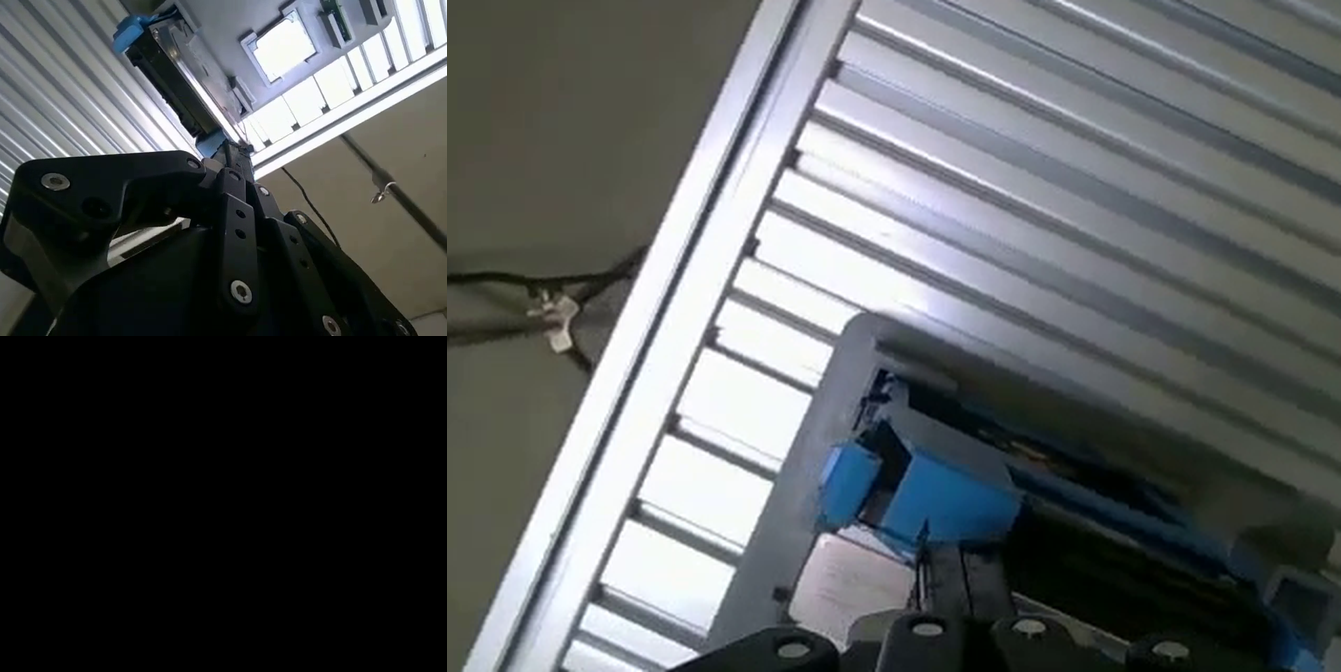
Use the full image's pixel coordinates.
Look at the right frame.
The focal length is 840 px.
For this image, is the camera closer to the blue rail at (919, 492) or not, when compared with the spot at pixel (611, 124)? yes
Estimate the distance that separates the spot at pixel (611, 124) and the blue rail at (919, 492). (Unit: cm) 99.5 cm
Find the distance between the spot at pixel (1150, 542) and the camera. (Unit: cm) 21.6 cm
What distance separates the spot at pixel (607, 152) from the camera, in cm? 105.9 cm
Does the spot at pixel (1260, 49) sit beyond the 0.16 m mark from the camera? yes
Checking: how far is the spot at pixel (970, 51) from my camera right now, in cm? 33.3 cm
